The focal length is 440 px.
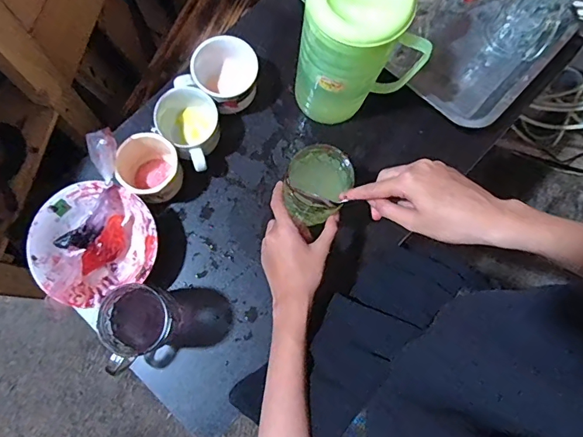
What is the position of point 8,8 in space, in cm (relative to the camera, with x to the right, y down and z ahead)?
(-33.8, -25.1, 50.6)

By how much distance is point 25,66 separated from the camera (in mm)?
552

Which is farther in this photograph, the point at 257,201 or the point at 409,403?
the point at 257,201

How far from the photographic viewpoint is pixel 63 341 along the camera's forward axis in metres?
1.217

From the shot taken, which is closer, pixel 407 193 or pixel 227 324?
pixel 407 193

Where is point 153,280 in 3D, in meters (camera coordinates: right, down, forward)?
(-0.180, 0.080, 0.553)

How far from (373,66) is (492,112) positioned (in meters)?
0.213

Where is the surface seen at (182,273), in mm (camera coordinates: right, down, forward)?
(-146, 73, 570)

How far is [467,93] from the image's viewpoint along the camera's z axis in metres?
0.672

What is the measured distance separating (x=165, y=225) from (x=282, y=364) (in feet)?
0.859

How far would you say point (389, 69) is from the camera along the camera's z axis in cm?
62.7

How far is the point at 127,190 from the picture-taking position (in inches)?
20.86

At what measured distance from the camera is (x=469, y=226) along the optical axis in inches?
15.25

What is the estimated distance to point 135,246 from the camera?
1.852 feet

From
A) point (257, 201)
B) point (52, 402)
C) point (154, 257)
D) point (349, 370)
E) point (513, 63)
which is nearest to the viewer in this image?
point (349, 370)

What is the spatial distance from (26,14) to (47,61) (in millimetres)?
71

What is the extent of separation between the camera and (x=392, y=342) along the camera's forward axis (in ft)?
1.276

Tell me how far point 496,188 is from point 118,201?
47.07 inches

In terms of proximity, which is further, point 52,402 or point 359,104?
point 52,402

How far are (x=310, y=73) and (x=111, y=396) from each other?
1082mm

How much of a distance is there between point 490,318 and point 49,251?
494mm

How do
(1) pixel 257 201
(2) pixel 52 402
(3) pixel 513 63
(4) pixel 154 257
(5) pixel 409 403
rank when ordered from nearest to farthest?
(5) pixel 409 403, (4) pixel 154 257, (1) pixel 257 201, (3) pixel 513 63, (2) pixel 52 402

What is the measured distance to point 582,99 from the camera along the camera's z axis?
3.424 ft
